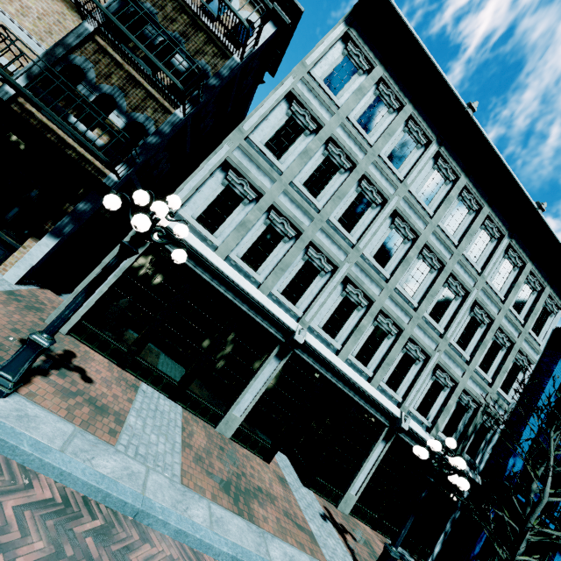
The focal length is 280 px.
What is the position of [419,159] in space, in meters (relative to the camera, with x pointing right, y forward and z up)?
(4.95, 9.99, 4.32)

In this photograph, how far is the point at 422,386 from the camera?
1009 centimetres

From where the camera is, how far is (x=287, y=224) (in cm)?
844

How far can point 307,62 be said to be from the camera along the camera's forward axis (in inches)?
336

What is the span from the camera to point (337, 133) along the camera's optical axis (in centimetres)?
887

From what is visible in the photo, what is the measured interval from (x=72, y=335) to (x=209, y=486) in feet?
15.5

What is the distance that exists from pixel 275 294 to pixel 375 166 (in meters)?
5.53

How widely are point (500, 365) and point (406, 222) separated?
7.43 m

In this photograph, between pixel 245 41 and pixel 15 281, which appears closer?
pixel 15 281

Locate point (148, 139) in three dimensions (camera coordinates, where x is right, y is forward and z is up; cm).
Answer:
(-376, 799, 401)

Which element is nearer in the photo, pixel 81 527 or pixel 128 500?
pixel 81 527

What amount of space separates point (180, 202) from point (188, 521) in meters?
4.85

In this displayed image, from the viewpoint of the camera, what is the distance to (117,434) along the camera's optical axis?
480 centimetres

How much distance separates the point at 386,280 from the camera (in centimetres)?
977

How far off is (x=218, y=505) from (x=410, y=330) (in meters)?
7.85

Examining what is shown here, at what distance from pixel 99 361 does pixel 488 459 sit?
14.8 m

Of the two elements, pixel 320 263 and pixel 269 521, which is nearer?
pixel 269 521

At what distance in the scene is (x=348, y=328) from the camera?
30.6ft

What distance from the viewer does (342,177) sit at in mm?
9172

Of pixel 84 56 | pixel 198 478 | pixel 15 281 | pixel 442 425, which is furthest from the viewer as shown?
pixel 442 425

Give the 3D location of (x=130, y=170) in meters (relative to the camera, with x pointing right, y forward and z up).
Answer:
(-4.20, 7.84, 3.08)

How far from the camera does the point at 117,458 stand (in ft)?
14.0

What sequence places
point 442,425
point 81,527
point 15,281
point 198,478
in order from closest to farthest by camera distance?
point 81,527, point 198,478, point 15,281, point 442,425
